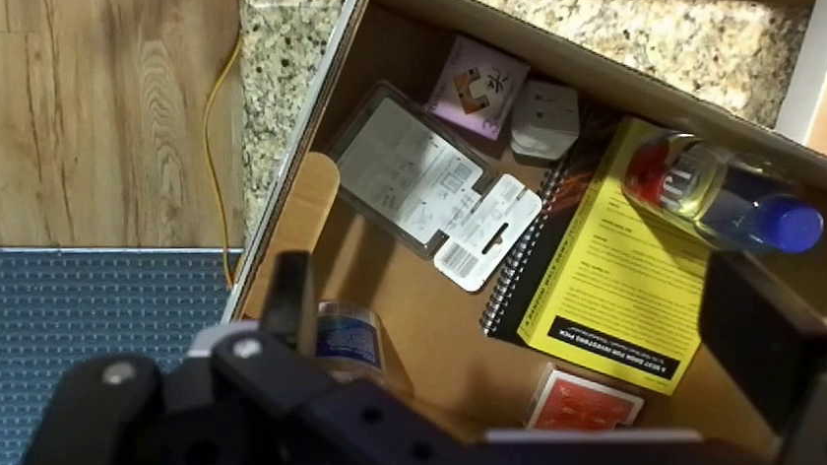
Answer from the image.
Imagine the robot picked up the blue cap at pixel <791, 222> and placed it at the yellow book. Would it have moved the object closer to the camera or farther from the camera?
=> farther
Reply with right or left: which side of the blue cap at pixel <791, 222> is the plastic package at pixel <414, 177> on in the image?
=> left
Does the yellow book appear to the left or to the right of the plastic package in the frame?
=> right
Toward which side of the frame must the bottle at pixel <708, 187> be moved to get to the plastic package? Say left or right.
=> left
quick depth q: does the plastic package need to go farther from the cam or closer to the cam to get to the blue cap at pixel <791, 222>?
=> closer
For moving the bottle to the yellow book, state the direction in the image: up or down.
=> down
